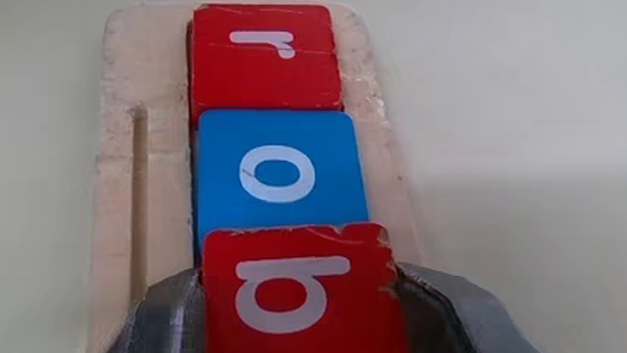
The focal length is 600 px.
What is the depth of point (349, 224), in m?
0.097
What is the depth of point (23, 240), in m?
0.113
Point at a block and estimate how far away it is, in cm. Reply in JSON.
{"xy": [305, 318], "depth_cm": 8.8}
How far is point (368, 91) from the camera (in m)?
0.129
